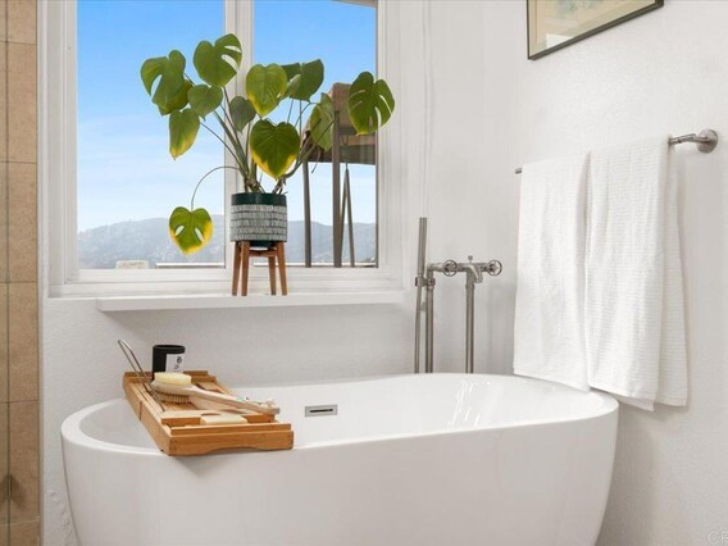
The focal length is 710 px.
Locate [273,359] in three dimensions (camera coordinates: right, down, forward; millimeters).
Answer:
(-305, 292, 2399)

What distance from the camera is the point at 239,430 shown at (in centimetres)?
143

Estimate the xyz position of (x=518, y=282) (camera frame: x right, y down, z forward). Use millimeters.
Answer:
(520, 32, 2393)

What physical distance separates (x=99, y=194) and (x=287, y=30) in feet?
2.92

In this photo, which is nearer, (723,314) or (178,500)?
(178,500)

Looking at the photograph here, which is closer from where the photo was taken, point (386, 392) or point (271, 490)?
point (271, 490)

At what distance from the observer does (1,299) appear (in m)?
1.09

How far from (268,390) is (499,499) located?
821 mm

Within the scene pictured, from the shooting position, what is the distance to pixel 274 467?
1455mm

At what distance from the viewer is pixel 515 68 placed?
8.56 ft

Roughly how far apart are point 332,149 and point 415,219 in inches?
15.9

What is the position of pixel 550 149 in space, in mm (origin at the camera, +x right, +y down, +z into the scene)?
(634, -421, 2420)

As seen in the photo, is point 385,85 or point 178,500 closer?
point 178,500

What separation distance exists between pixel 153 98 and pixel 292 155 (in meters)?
0.46

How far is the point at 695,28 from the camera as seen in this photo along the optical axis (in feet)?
6.15

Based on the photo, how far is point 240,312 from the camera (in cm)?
236

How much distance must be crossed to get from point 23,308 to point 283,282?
32.6 inches

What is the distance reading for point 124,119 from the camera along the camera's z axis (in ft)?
7.69

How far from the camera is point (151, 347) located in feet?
7.33

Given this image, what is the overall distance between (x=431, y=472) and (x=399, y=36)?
1.74m

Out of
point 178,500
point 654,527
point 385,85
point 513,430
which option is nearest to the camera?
point 178,500

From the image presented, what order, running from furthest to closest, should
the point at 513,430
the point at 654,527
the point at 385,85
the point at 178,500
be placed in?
the point at 385,85, the point at 654,527, the point at 513,430, the point at 178,500

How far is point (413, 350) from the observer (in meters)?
2.63
